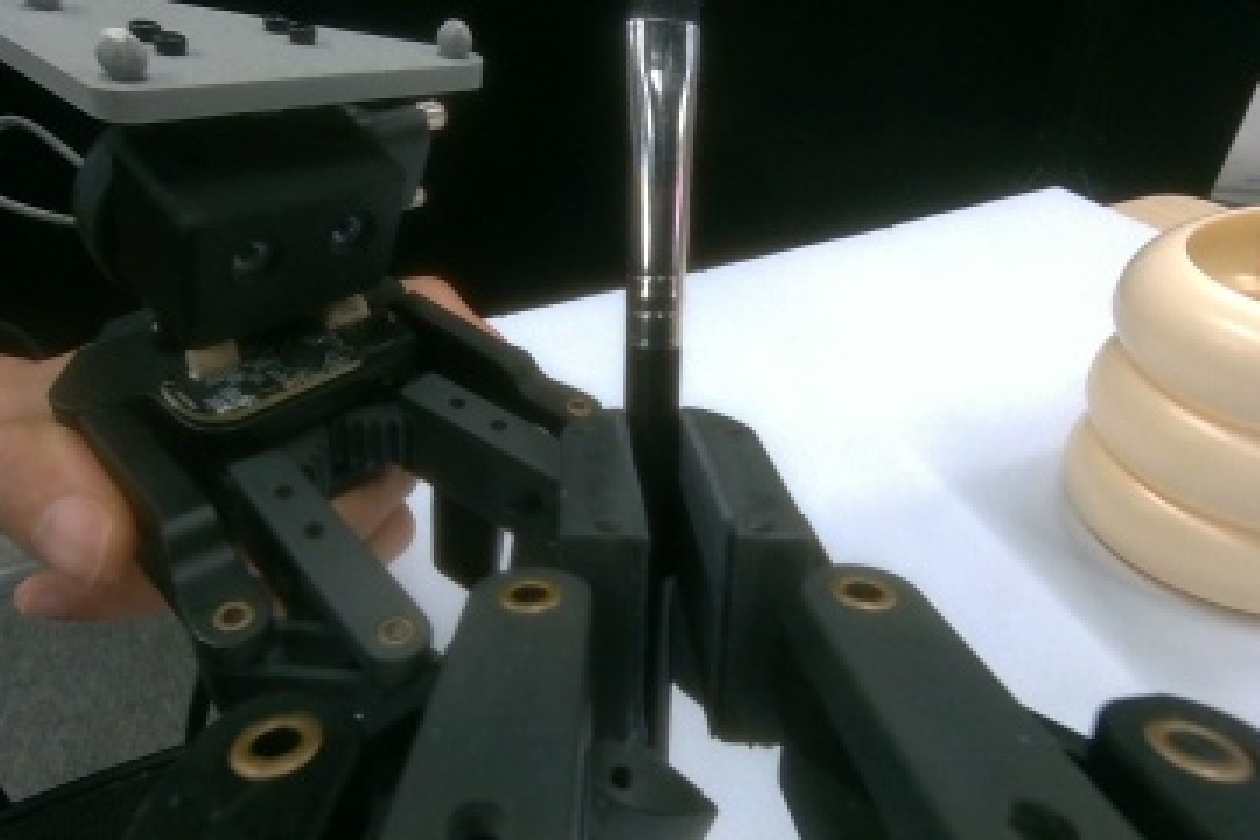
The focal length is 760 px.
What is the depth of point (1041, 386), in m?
0.34
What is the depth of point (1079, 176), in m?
1.15
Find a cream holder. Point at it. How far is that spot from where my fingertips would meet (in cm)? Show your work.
Where the fingertips would meet: pixel (640, 464), depth ≈ 11.2 cm
Cream holder: pixel (1195, 442), depth ≈ 22.0 cm
Forward = object depth - fingertip depth = 22.0 - 11.2 = 10.8 cm
Right of the fingertips ≈ 17.0 cm
Down from the fingertips ≈ 0.0 cm
Distance = √(forward² + right² + down²) = √(10.8² + 17.0² + 0.0²) = 20.1 cm
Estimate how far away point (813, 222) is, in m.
1.03
